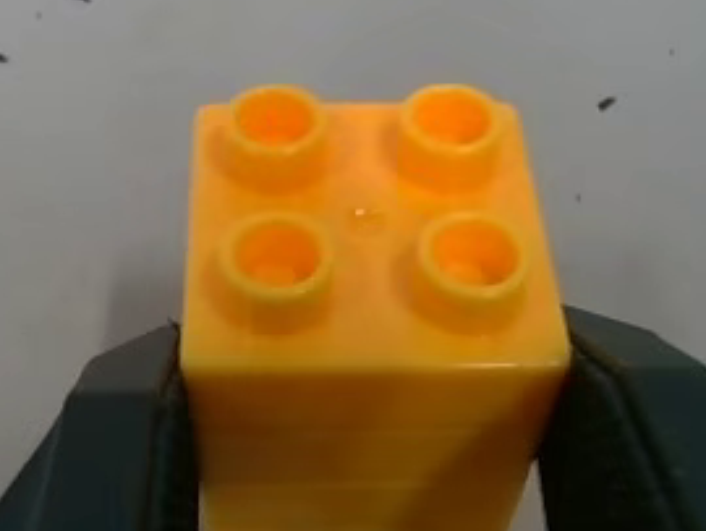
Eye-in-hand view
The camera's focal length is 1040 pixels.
The distance from the camera to the yellow-orange cube at (x=375, y=323) is 8.6 cm.
In the depth comparison of pixel (x=244, y=105) and pixel (x=56, y=56), the closer one is pixel (x=244, y=105).
In the real scene, the yellow-orange cube at (x=375, y=323) and pixel (x=283, y=459) are separated by 1.6 cm, point to point.
From the camera's viewpoint, the closer of pixel (x=333, y=281) and pixel (x=79, y=241) is pixel (x=333, y=281).
The actual distance between pixel (x=56, y=56) and pixel (x=244, y=105) is close to 6.3 cm.
Taking depth into account, pixel (x=79, y=241) and pixel (x=333, y=281) are 5.1 cm apart.
